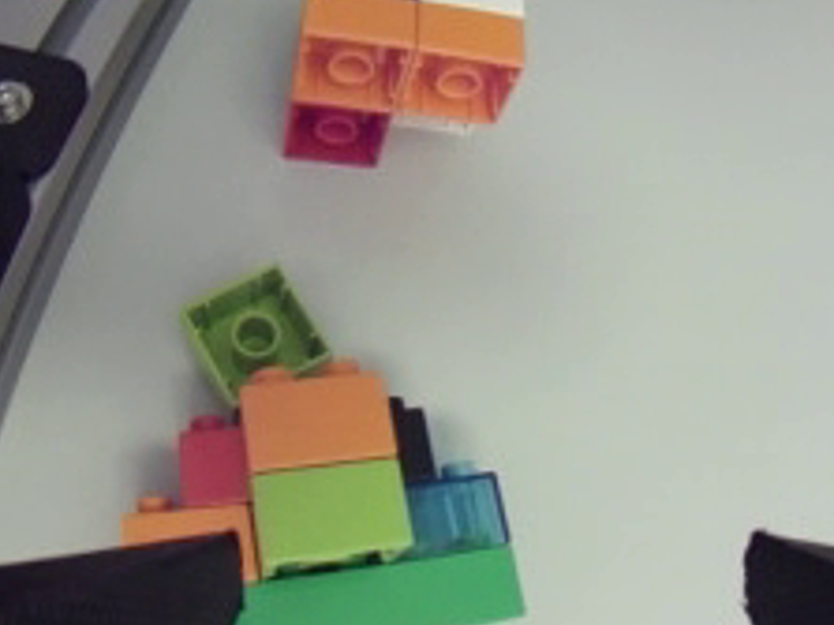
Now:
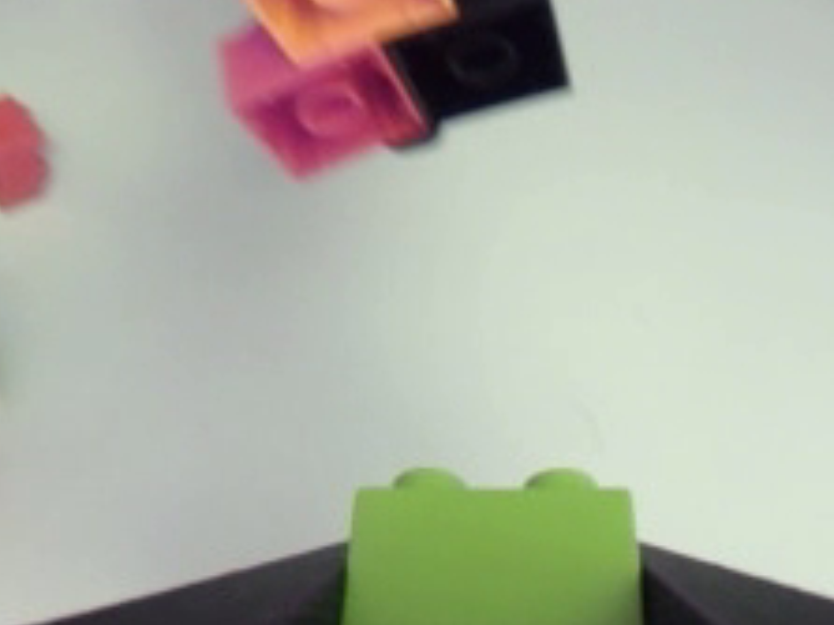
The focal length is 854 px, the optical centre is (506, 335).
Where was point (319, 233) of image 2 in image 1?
[711, 9]
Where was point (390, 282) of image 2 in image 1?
[768, 60]
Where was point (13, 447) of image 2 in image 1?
[485, 133]
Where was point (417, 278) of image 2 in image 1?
[786, 61]
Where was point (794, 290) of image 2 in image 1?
out of view
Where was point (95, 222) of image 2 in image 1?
out of view
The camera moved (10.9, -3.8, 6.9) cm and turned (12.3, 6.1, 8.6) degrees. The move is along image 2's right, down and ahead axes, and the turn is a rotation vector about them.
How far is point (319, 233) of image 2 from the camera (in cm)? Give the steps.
In image 1: (711, 9)
Lens distortion: too large to triangulate
Depth ~ 32.6 cm
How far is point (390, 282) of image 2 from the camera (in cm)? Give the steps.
In image 1: (768, 60)
Lens distortion: too large to triangulate
Depth ~ 32.3 cm
